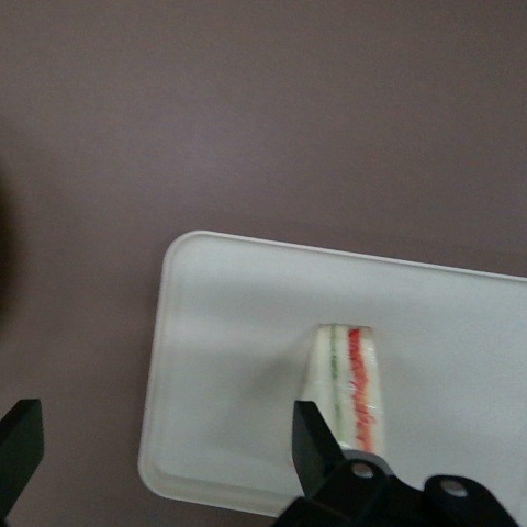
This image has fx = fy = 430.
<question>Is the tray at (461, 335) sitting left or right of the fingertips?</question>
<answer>right</answer>
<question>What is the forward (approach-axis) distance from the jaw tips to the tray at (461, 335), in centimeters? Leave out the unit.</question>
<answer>21.2</answer>
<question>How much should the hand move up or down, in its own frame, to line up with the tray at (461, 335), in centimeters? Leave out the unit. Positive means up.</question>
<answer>-4.3</answer>
